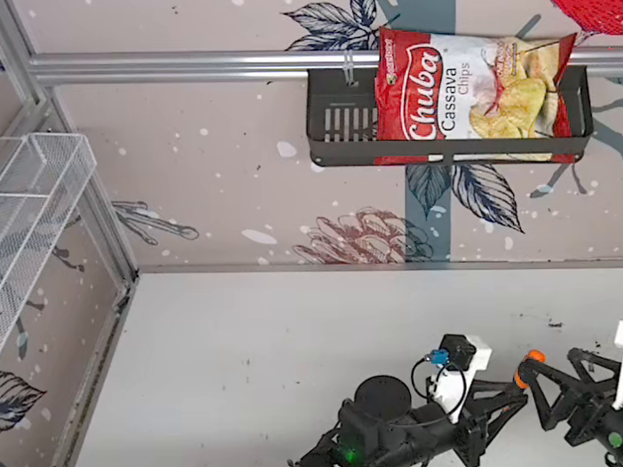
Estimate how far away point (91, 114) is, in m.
1.026
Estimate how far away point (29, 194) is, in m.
0.898
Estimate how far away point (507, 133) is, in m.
0.900
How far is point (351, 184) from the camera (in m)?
1.148
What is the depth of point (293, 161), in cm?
109.8
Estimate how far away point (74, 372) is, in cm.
114.3
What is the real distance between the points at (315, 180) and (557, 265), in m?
0.498
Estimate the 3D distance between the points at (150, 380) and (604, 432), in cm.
74.9
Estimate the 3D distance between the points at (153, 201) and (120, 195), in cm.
5.7
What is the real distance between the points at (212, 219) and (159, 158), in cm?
14.8
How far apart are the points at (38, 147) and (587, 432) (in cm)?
84.6
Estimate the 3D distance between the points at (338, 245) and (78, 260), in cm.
46.1
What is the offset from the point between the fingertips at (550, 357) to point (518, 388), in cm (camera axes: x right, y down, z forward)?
-3.7, 3.6, 0.0
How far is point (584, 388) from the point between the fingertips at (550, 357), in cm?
9.9
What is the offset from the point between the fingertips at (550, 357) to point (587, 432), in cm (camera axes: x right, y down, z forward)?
2.3, 7.5, -7.1
